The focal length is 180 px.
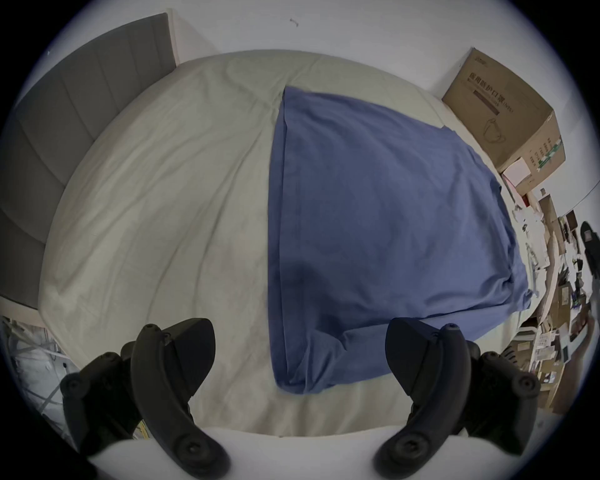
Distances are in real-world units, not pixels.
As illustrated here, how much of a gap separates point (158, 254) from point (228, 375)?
13.5 cm

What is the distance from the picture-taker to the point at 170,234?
0.505 ft

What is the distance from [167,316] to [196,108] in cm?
35.6

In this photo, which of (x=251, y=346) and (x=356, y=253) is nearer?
(x=251, y=346)

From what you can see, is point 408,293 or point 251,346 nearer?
point 251,346

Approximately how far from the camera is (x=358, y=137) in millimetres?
243

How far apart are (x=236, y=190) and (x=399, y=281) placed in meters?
0.202

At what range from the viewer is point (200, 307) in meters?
0.135

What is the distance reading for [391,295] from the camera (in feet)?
0.537

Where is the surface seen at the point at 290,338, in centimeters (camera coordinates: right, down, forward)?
(-0.9, 8.6, 14.1)

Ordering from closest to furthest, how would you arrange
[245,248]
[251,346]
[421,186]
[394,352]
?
[394,352] → [251,346] → [245,248] → [421,186]

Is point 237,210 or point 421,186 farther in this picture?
point 421,186

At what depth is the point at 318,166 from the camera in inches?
8.13

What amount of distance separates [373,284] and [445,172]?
294mm

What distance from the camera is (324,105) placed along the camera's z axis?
10.78 inches

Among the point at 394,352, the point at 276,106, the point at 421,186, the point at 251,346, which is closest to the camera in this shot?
the point at 394,352

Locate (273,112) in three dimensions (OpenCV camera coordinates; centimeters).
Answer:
(-4.5, -21.3, 24.5)

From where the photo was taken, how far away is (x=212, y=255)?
15.3 centimetres

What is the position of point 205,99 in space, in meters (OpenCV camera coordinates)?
(-0.196, -0.292, 0.256)

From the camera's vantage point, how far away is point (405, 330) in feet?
0.239

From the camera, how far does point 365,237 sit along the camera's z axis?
7.09 inches

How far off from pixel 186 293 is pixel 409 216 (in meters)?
0.263

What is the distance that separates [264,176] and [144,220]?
0.507 ft
